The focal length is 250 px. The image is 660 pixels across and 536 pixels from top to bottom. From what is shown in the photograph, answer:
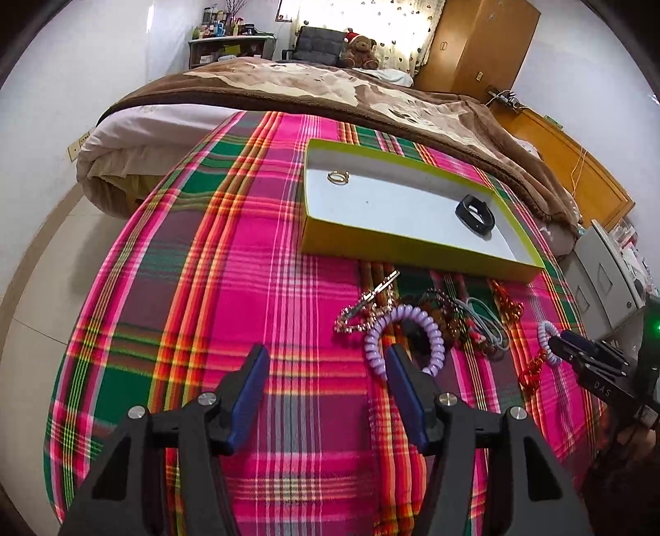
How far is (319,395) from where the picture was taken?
132mm

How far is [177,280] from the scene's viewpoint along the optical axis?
0.495 ft

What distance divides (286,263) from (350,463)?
136 mm

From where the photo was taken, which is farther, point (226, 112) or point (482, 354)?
point (226, 112)

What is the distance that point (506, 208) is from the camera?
28.0cm

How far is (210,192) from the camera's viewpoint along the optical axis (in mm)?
208

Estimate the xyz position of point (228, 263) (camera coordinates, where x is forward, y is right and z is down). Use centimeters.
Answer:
(16.9, -6.9, -1.4)

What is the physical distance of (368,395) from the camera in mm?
137

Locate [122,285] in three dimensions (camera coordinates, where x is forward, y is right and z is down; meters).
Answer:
(0.136, -0.142, 0.002)

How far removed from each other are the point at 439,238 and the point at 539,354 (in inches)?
6.29

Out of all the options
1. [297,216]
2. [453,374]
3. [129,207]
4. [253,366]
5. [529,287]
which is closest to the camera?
[253,366]

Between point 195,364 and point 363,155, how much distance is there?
0.879 feet

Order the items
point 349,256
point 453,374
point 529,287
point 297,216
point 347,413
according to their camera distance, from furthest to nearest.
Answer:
point 529,287
point 297,216
point 349,256
point 453,374
point 347,413

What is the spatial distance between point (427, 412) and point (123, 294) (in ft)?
0.610

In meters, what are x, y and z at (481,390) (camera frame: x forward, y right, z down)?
(0.151, 0.115, 0.079)

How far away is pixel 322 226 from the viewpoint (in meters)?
0.165

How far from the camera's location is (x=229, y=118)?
13.04 inches

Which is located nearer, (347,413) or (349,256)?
(347,413)

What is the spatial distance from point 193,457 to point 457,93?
89.59 inches

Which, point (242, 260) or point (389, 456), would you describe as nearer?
point (389, 456)

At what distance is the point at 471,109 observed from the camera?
3.940ft

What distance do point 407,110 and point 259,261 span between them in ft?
3.649

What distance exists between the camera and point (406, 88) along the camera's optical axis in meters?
1.392
